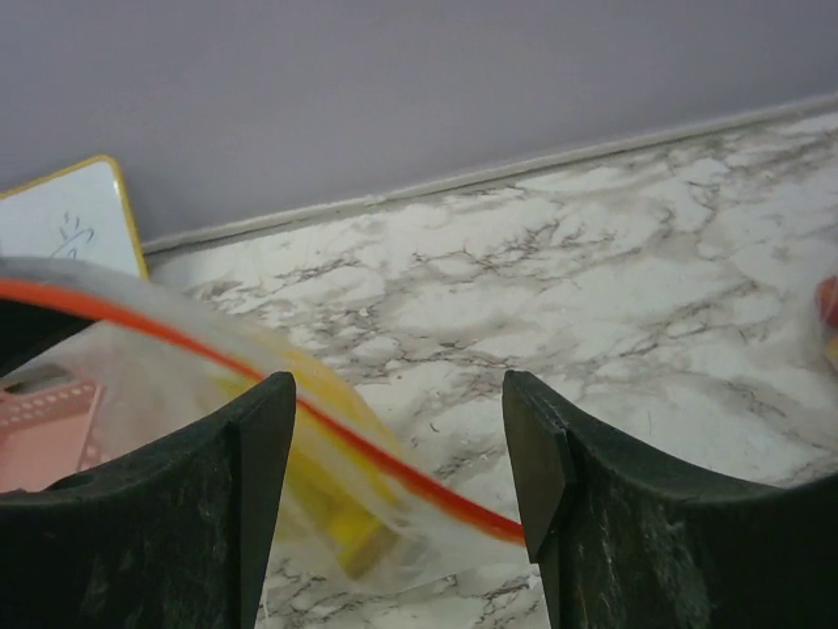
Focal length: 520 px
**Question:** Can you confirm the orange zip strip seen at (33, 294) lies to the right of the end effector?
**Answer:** No

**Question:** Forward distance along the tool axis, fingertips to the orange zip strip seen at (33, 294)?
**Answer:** Approx. 5.9 centimetres.

